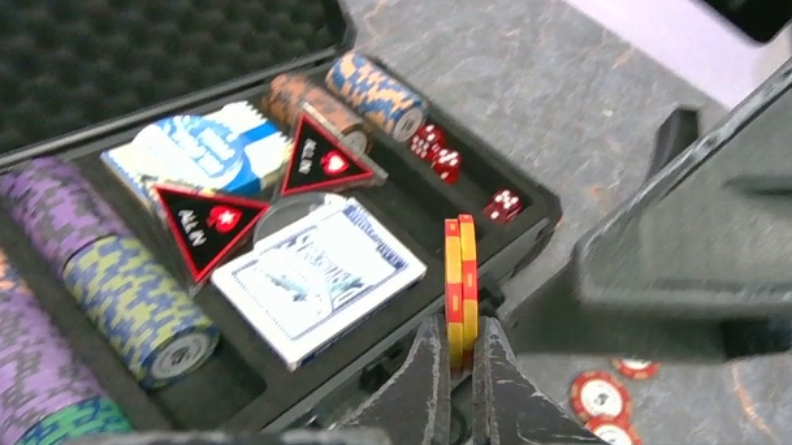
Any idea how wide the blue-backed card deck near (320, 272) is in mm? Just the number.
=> 91
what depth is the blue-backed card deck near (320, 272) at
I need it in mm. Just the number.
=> 289
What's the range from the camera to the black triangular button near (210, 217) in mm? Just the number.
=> 293
